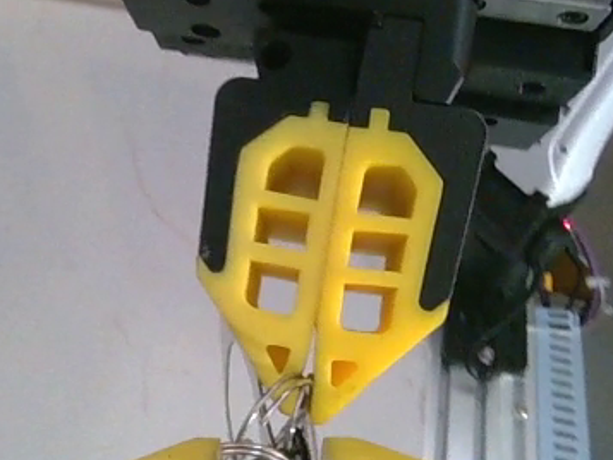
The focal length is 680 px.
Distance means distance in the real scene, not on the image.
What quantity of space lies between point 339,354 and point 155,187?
54.7 cm

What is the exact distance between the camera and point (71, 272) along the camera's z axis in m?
0.591

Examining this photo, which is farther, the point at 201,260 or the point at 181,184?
the point at 181,184

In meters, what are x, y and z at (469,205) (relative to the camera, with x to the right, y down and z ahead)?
(0.031, -0.005, 0.131)

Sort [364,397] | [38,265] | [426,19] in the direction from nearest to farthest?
[426,19] < [364,397] < [38,265]

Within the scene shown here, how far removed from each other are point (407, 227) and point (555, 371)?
1.645 ft

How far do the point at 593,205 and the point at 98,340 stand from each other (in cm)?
49.5

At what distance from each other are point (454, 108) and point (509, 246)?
410 millimetres

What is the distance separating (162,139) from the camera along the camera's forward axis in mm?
694

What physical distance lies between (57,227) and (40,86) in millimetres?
199

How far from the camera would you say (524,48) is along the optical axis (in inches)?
5.89

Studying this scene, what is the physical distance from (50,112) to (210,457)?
0.690 m

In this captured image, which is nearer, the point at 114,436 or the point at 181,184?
the point at 114,436

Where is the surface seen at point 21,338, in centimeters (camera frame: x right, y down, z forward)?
(-23.8, 9.1, 55.0)

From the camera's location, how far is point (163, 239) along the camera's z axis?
621 mm

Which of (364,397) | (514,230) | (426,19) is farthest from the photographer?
(364,397)

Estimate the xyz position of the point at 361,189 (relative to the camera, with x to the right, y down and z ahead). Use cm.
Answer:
(1.0, -0.8, 13.1)

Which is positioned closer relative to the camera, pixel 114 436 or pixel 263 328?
pixel 263 328

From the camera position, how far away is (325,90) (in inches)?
5.15

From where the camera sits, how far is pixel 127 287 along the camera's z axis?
1.930 feet

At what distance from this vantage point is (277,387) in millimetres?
138

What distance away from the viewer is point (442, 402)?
55.5 centimetres

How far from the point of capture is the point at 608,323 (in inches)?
24.13
